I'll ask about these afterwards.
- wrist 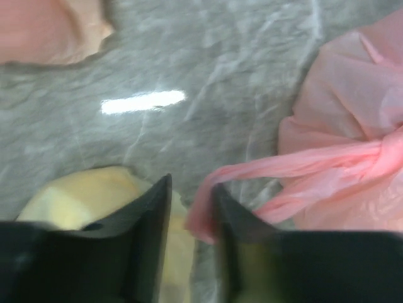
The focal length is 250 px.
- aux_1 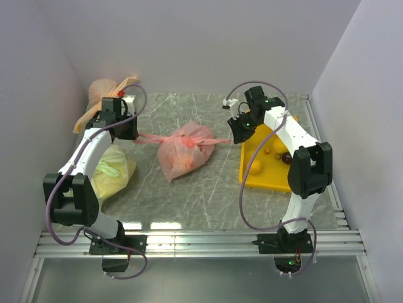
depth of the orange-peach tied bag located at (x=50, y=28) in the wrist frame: 8 inches
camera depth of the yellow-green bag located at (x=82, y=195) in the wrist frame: 8 inches
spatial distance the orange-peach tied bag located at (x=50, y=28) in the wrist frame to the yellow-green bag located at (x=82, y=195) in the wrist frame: 6 inches
